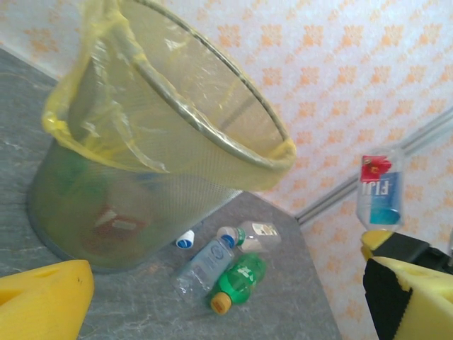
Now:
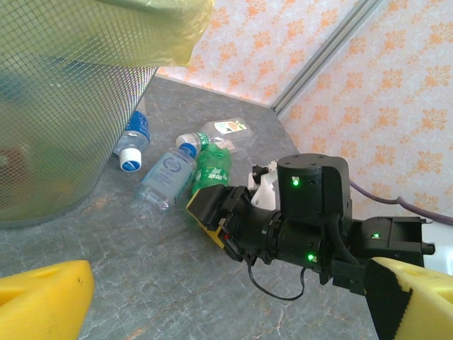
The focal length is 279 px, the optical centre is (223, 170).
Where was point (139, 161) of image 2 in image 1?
[192, 241]
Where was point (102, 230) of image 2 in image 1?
[150, 293]
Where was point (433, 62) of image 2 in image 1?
[446, 221]
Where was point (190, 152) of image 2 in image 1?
[229, 244]
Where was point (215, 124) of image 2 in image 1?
[253, 224]
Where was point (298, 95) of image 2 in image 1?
[322, 214]
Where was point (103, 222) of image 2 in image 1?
[152, 286]
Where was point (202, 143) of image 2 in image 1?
[239, 238]
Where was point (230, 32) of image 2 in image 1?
hidden
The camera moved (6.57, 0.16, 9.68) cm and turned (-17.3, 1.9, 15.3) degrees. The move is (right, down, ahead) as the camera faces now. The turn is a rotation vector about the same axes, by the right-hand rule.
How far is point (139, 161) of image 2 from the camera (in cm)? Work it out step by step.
In image 1: (192, 241)
Lens distortion: small
Without the rotation = (192, 241) rotated by (17.3, -1.9, -15.3) degrees = (192, 163)
Disparity in x = 192 - 139 = 53 px
Pixels from centre = 192 - 223 = -31 px
Depth = (focal length × move right - pixels from centre × move ahead) / disparity = (279 × 6.57 - (-31) × 9.68) / 53 = (1833.03 - (-300.08)) / 53 = 2133.11 / 53 = 40.2 cm
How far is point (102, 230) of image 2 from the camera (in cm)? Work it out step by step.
In image 1: (150, 293)
Lens distortion: small
Without the rotation = (150, 293) rotated by (17.3, -1.9, -15.3) degrees = (169, 218)
Disparity in x = 169 - 102 = 67 px
Pixels from centre = 169 - 223 = -54 px
Depth = (focal length × move right - pixels from centre × move ahead) / disparity = (279 × 6.57 - (-54) × 9.68) / 67 = (1833.03 - (-522.72)) / 67 = 2355.75 / 67 = 35.2 cm
